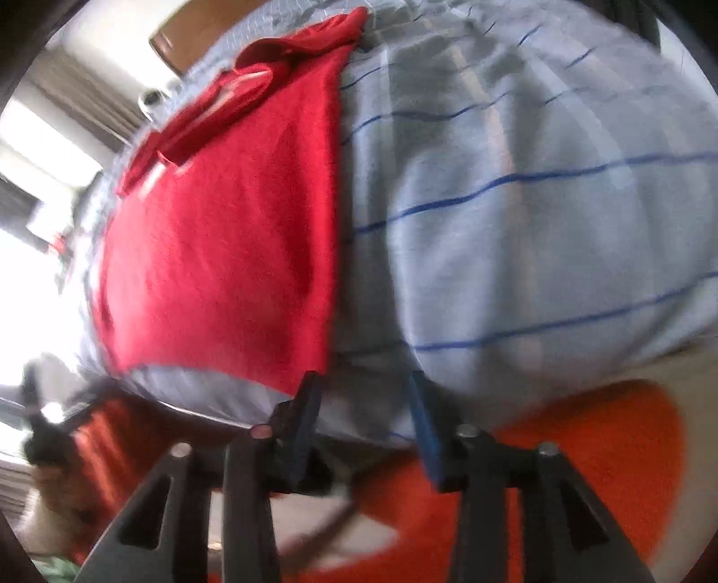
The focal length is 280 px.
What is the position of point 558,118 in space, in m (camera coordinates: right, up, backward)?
(0.086, 0.083, -0.076)

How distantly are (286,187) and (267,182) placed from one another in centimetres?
1.4

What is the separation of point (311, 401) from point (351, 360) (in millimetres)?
28

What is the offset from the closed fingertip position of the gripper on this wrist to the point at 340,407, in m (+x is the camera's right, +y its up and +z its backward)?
(-0.012, -0.012, 0.000)

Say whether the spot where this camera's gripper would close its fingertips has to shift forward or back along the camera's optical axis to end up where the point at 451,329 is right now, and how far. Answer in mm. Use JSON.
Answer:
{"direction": "back", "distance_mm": 34}

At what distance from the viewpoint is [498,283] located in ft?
0.284

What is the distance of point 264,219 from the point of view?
13.0 centimetres

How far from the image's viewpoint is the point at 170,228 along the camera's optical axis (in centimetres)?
16.4

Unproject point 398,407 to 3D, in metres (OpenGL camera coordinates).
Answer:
(0.017, -0.045, -0.119)

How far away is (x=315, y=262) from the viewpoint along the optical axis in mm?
122

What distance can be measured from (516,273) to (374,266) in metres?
0.053

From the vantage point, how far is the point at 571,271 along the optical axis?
0.244 feet

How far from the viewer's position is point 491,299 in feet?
0.288

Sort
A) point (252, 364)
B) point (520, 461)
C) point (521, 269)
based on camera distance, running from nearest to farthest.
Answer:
point (520, 461)
point (521, 269)
point (252, 364)

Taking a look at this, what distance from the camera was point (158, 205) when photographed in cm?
18.5

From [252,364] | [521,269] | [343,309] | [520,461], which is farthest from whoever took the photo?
[252,364]

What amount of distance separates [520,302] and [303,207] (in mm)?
105

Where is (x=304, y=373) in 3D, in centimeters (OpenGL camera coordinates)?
(-2.6, -3.0, -12.2)

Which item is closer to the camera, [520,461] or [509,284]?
[520,461]

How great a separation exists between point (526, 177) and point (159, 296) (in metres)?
0.229

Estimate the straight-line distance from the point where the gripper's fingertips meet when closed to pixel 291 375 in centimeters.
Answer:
3.6

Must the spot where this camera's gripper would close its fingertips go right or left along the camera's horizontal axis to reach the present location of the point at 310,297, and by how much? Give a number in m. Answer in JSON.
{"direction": "left", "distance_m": 0.025}

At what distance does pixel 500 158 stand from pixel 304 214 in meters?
0.092

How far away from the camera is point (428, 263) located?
9.5 centimetres

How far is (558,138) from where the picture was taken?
75 mm

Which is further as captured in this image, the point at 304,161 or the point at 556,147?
the point at 304,161
